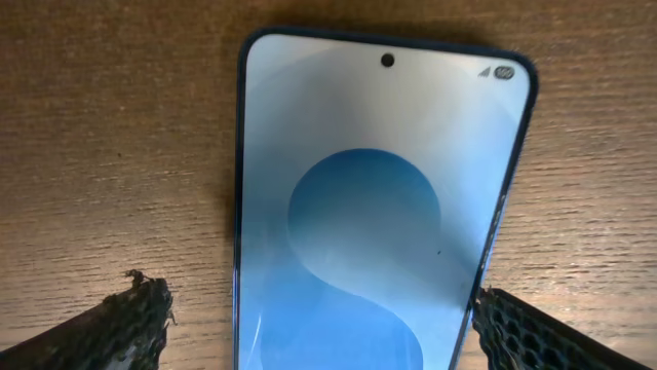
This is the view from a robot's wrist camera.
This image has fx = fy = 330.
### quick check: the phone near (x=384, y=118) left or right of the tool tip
Right for the phone near (x=384, y=118).

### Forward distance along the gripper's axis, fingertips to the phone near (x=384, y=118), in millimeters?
16mm.

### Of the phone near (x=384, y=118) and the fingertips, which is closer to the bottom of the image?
The fingertips are closer to the bottom edge than the phone near (x=384, y=118).

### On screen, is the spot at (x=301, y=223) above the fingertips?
Yes.

